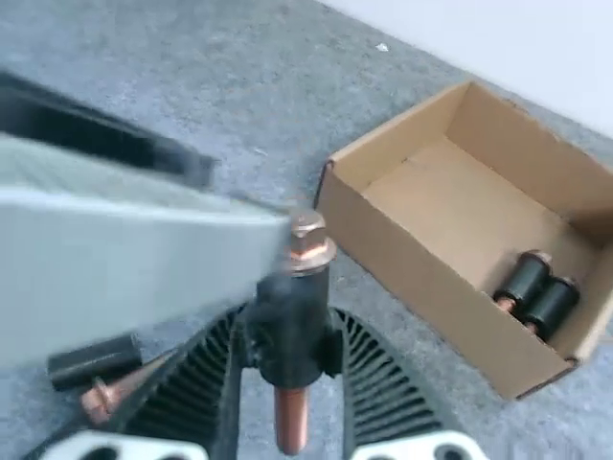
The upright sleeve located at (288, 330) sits 10.2 centimetres from the camera.
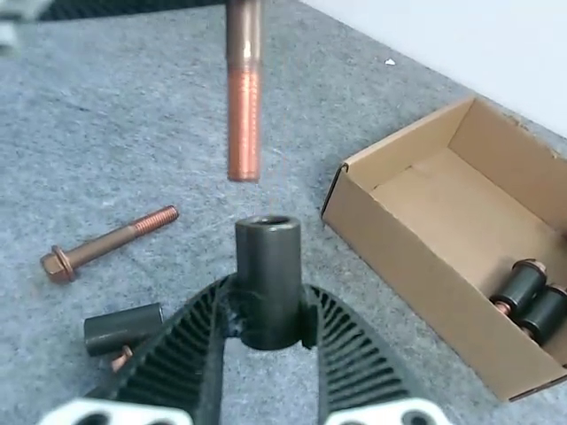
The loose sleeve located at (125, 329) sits 18.5 centimetres from the camera.
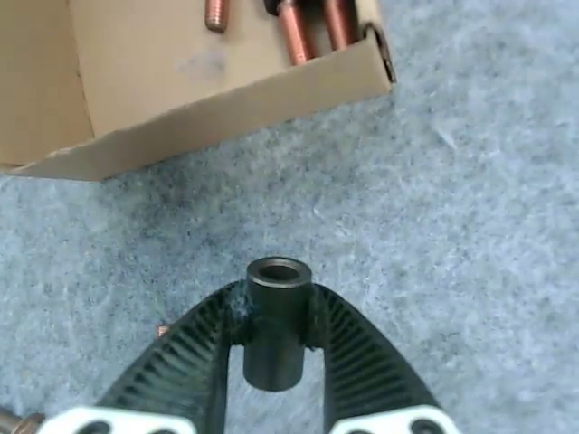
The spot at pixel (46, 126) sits 17.8 centimetres from the camera.
